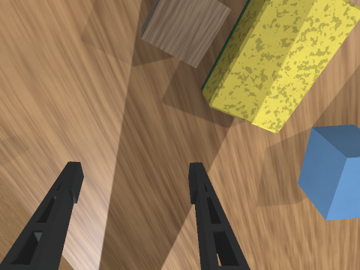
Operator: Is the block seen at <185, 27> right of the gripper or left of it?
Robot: Looks like right.
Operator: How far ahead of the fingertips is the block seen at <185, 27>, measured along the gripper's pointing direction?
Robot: About 3 inches, forward only.
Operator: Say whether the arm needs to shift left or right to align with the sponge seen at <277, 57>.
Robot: Right!
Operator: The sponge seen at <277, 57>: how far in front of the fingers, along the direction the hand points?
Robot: Still 3 inches.
